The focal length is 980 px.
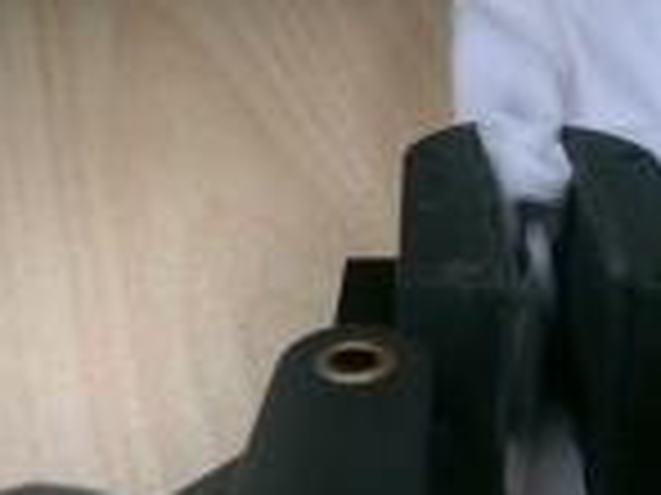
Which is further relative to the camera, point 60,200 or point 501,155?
point 60,200

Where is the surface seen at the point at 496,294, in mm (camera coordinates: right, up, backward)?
(13, -3, -74)

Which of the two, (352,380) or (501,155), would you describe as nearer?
(352,380)

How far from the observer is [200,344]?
0.118 metres

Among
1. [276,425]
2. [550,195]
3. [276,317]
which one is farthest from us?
[276,317]

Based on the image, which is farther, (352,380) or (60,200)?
(60,200)

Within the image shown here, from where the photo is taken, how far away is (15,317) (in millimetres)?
123

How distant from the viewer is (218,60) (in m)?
0.136

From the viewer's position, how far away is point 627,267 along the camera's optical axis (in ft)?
0.242

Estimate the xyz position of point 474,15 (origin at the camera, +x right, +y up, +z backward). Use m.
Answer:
(0.018, 0.029, -0.117)

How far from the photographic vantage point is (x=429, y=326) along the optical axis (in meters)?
0.075

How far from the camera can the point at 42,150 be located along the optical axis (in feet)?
0.438

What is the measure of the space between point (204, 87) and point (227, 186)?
0.054 ft

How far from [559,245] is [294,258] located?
39 mm

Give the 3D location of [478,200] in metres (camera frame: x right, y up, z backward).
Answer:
(0.013, 0.004, -0.085)

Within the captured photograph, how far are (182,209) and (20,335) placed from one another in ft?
0.078

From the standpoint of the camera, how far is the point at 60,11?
0.144 m

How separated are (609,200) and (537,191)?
12 mm

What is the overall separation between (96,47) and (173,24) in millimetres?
11

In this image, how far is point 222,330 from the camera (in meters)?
0.119

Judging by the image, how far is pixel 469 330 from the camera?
0.075m

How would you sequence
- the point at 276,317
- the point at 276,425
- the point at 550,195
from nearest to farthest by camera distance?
the point at 276,425 → the point at 550,195 → the point at 276,317

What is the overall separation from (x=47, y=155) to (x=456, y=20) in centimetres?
5.7
